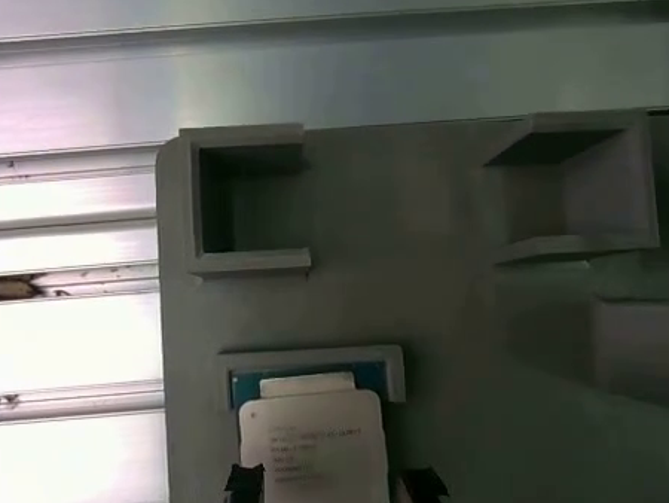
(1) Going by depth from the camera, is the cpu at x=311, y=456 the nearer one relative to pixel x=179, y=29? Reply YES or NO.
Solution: YES
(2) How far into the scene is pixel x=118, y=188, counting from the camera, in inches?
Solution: 8
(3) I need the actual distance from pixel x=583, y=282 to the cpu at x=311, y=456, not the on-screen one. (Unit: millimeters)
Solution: 106
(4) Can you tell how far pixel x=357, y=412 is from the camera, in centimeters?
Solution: 18
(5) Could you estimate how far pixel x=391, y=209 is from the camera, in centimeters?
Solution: 20
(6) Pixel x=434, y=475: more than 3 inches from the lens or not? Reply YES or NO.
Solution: YES
